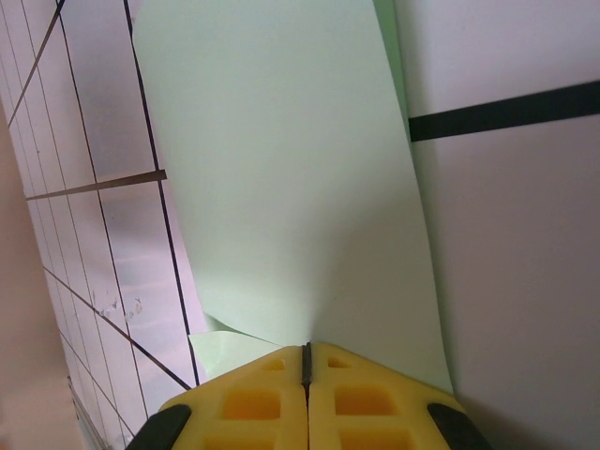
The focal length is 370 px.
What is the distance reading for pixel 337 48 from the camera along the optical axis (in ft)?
0.23

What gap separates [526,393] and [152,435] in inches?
2.30

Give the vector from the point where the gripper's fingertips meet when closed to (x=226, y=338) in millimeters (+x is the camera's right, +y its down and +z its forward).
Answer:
(-28, 4, 37)

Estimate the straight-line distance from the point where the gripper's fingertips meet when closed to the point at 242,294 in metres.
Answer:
0.03

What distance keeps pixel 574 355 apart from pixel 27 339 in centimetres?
70.2

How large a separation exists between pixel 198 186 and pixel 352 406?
84mm

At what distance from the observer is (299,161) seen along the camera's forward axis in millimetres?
85

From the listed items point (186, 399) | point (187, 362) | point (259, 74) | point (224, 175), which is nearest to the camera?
point (186, 399)

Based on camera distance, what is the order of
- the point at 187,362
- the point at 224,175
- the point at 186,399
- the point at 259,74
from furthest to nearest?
the point at 187,362 > the point at 224,175 > the point at 259,74 > the point at 186,399

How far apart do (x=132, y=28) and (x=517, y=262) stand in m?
0.15

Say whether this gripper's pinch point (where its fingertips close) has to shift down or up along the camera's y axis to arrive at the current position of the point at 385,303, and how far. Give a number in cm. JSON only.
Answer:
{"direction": "up", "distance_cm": 1.9}

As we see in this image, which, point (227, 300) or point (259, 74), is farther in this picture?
point (227, 300)

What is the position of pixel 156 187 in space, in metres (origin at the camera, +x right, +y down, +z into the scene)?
(-0.060, -0.017, 0.154)

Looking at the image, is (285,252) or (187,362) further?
(187,362)

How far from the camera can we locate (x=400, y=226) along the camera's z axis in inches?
2.69

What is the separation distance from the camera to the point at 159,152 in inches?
5.62

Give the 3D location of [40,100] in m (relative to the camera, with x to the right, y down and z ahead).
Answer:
(-0.212, -0.105, 0.300)

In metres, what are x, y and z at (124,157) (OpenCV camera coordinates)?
(-0.083, -0.034, 0.175)

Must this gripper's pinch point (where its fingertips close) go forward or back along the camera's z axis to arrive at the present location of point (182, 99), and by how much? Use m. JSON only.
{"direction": "forward", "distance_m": 0.027}

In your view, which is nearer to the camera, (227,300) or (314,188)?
(314,188)

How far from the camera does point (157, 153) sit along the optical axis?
0.475ft

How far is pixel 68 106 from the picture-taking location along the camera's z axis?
0.771ft

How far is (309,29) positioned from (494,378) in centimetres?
7.3

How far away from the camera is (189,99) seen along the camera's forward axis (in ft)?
0.38

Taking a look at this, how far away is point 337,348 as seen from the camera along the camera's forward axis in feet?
0.28

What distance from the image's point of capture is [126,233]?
19.9cm

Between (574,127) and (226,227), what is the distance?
9.1 cm
